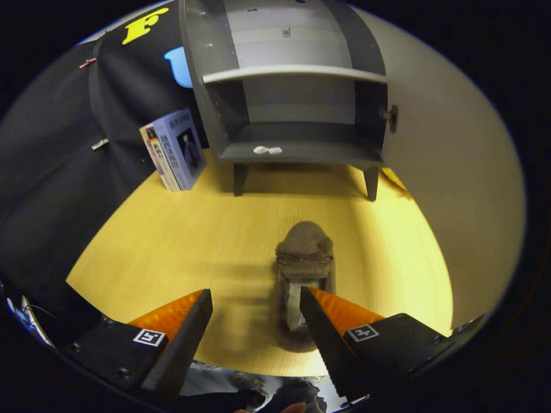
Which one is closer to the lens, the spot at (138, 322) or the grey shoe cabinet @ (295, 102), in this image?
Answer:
spot at (138, 322)
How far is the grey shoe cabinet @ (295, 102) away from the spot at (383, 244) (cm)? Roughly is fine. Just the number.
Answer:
49
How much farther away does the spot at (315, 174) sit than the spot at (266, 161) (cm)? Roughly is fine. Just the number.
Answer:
16
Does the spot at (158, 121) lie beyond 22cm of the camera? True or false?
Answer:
true
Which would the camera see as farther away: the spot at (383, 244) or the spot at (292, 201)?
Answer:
spot at (292, 201)
